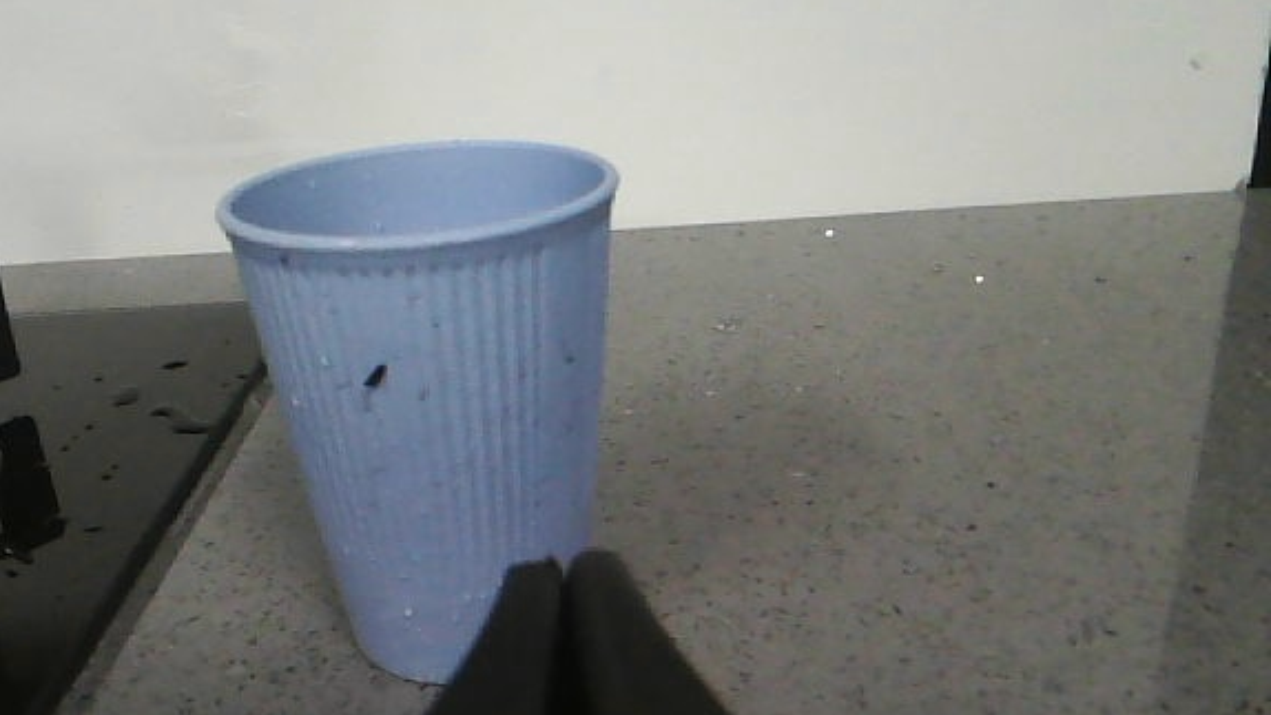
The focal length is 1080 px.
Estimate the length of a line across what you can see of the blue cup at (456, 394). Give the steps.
Physical size ≈ 6.7 cm
Endpoints: (294, 447), (602, 347)
Size in pixels = √((602 − 294)² + (447 − 347)²) = 324 px
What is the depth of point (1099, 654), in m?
0.241
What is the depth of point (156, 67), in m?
0.539
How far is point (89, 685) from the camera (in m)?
0.250
